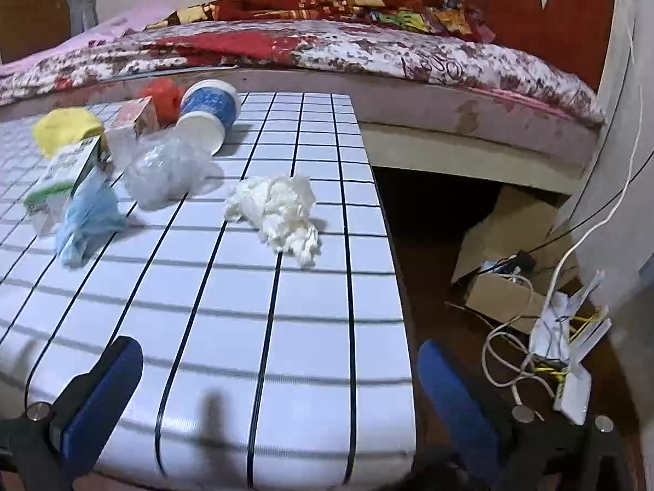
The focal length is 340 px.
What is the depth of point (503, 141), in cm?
59.8
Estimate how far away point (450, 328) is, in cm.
68.3
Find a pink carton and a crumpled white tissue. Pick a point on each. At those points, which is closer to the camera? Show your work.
Pink carton: pixel (136, 119), depth ≈ 32.4 cm
Crumpled white tissue: pixel (278, 209), depth ≈ 21.7 cm
Comparison: 21.7 < 32.4
Answer: crumpled white tissue
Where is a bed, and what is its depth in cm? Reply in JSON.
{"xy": [330, 53], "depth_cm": 54.2}
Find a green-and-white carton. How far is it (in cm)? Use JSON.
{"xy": [65, 179], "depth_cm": 25.2}
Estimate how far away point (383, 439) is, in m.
0.131
